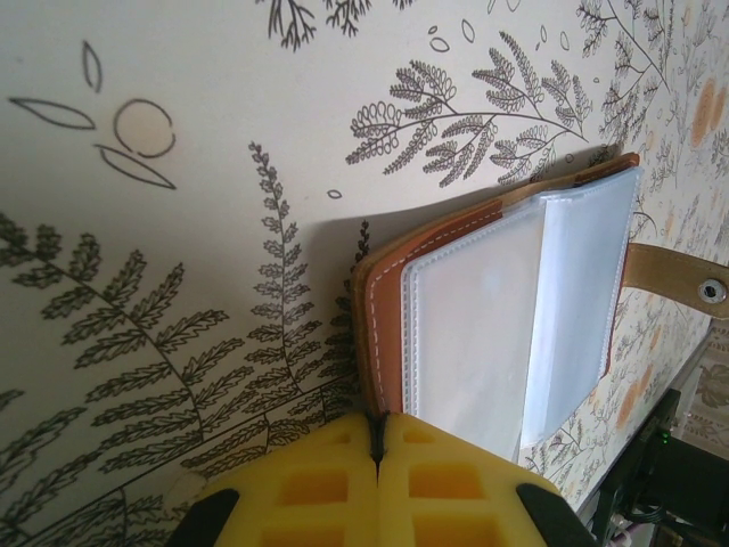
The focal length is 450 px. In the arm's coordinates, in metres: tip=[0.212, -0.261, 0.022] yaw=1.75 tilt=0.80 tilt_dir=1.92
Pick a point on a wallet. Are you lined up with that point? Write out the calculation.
Wallet: at (490, 319)
Where the gripper would land if it went straight down: (346, 417)
Error right in the image ≈ 0.041 m
Error up in the image ≈ 0.014 m
Image right, in the arm's axes = (cos(yaw), sin(yaw)) = (cos(1.75), sin(1.75)) = (-0.178, 0.984)
Image up, in the arm's axes = (-sin(yaw), cos(yaw)) = (-0.984, -0.178)
Move = error right × image right + error up × image up = 0.041 × (-0.178, 0.984) + 0.014 × (-0.984, -0.178) = (-0.021, 0.038) m
New position = tip + move = (0.212, -0.261) + (-0.021, 0.038) = (0.191, -0.223) m
Distance to move = √((-0.021)² + 0.038²) = 0.043 m
Lined up (within 0.02 m)? 0.043 ≥ 0.02, so no
